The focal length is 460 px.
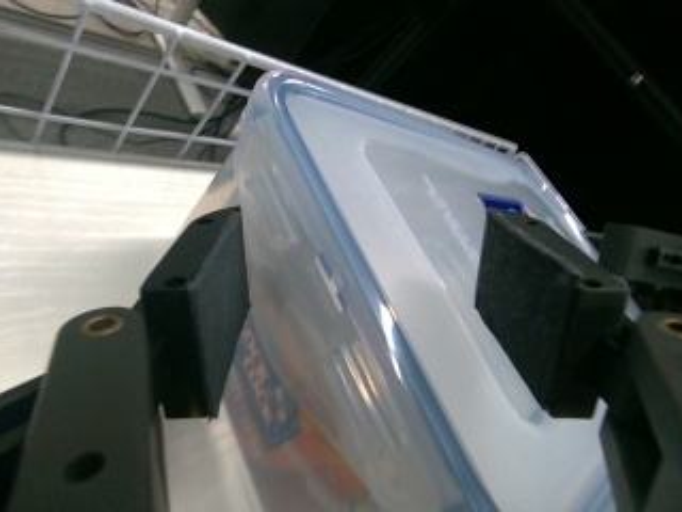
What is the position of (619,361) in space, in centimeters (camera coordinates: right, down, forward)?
(4.6, 1.8, 7.8)

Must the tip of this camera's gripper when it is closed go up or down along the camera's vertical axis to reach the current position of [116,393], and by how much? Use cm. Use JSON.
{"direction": "down", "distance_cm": 2.2}

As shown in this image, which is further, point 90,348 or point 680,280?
point 680,280

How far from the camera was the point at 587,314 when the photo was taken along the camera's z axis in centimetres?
8.1

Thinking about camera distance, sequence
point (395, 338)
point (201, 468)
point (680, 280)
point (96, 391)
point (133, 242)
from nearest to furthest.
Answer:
1. point (96, 391)
2. point (395, 338)
3. point (680, 280)
4. point (201, 468)
5. point (133, 242)

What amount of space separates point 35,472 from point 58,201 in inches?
14.08

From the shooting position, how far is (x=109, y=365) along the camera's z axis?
63 mm

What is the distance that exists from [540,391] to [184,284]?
0.071m

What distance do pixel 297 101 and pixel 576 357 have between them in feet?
0.542

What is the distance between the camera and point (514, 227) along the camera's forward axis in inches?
4.14

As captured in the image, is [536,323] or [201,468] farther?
[201,468]

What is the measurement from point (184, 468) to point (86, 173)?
248 millimetres

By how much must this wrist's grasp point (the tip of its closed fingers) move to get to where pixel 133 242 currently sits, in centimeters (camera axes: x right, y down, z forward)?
(-17.0, -0.7, 26.1)

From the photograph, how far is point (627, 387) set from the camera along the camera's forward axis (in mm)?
75

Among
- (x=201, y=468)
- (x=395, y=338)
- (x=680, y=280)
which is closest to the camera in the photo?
(x=395, y=338)

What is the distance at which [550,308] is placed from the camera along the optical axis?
88 mm

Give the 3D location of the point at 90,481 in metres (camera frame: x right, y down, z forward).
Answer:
(-0.026, 0.023, 0.047)

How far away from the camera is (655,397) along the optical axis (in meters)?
0.064

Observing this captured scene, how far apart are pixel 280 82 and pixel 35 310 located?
22.6 centimetres

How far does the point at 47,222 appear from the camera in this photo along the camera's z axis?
1.088 ft

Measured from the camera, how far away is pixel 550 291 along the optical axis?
0.290 ft

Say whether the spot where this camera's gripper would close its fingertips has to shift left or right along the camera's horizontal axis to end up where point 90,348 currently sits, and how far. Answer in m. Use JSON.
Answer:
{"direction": "left", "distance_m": 0.039}

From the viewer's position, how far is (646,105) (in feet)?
2.897

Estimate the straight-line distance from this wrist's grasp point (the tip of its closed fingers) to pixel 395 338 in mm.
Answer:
37

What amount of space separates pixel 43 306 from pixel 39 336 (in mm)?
22

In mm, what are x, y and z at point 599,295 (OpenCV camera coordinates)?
(44, 7, 80)

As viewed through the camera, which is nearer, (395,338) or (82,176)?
(395,338)
